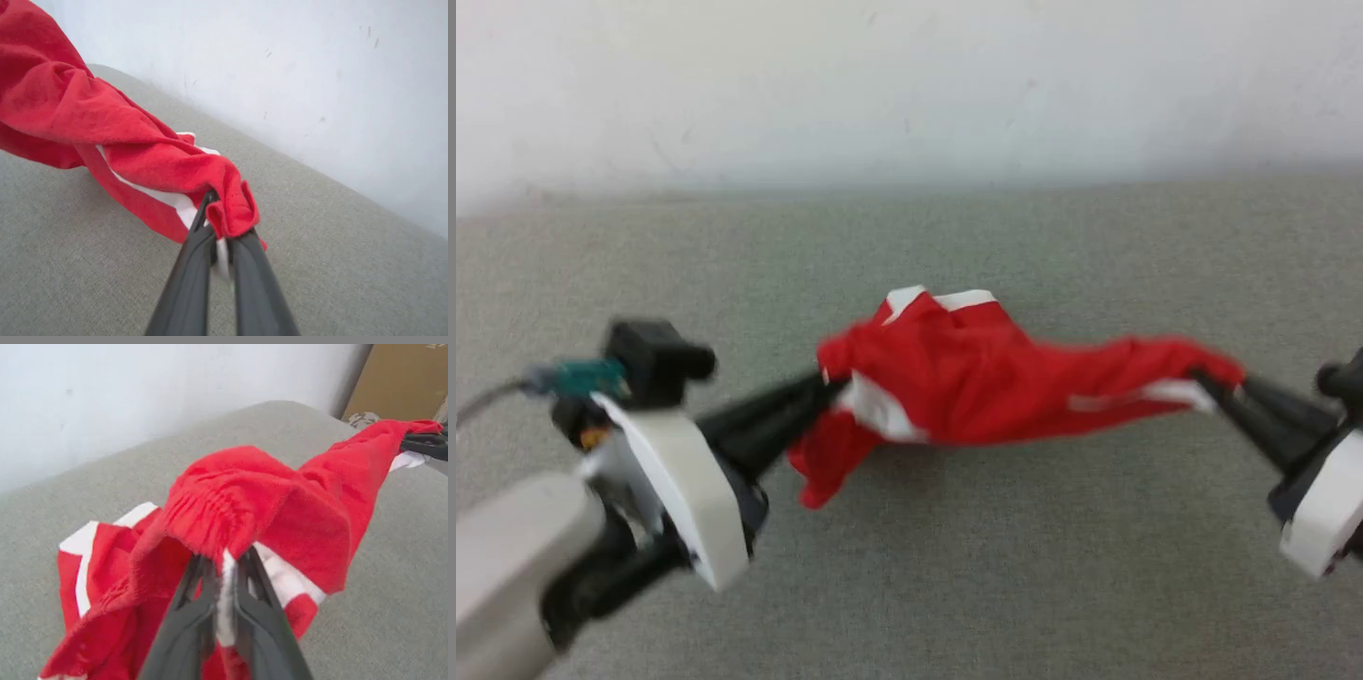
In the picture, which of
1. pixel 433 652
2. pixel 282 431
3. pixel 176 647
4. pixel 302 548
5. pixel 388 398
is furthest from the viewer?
pixel 388 398

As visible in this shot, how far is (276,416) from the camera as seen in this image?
22.59 inches

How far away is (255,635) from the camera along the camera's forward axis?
0.070 metres

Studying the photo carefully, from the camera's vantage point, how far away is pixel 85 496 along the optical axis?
387 millimetres

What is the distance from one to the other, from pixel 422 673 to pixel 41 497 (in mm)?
406

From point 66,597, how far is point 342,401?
118.3 centimetres

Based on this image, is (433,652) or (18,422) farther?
(18,422)

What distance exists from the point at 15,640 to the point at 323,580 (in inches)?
9.46

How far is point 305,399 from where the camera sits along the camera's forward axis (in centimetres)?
102.9

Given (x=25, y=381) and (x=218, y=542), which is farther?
(x=25, y=381)

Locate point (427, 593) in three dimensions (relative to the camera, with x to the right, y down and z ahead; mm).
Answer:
(209, 84, 353)

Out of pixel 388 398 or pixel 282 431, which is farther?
pixel 388 398

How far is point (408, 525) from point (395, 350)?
2.494 feet

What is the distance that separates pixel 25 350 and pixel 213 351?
34.6 centimetres

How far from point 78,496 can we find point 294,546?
0.322 metres

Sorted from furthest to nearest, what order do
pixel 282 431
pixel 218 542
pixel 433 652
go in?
pixel 282 431
pixel 433 652
pixel 218 542

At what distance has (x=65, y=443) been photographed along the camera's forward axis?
0.553 meters

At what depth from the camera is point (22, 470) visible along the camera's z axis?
0.524m

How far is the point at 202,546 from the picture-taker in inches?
3.57

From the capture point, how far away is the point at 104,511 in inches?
14.56

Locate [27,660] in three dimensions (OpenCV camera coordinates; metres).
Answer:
(-0.139, 0.105, 0.252)

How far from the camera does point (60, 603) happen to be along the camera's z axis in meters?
0.286

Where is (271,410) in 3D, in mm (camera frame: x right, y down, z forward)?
(80, -170, 590)
